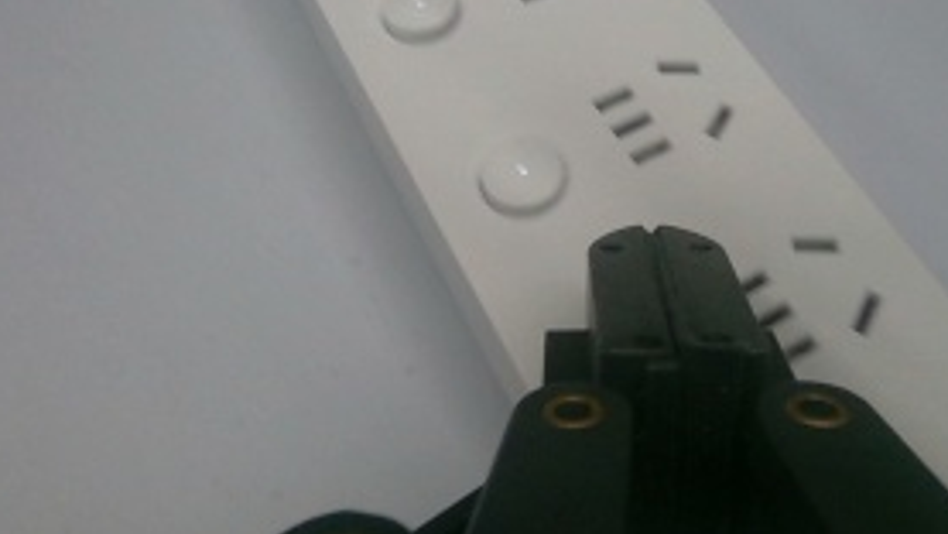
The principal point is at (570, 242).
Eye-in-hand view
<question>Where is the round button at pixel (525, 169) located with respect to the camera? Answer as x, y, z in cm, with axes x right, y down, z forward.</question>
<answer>(-0.8, -1.2, 12.7)</answer>
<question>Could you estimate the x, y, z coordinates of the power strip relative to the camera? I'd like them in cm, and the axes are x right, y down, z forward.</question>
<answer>(0.2, -2.3, 13.3)</answer>
